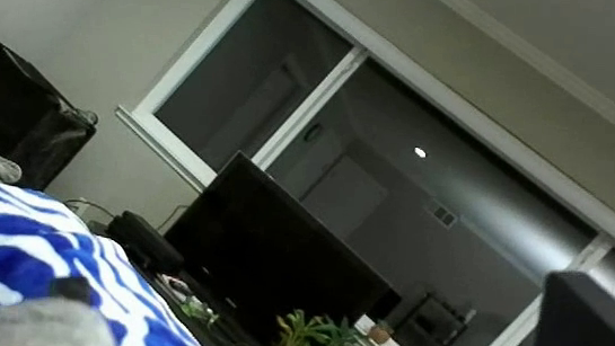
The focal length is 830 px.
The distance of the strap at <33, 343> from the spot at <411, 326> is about 425.9 centimeters.
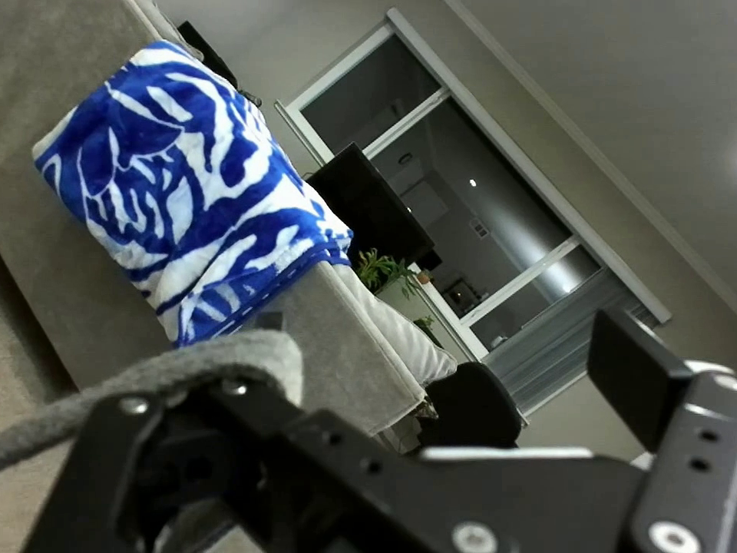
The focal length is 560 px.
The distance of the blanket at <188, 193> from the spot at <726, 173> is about 306.9 centimeters.
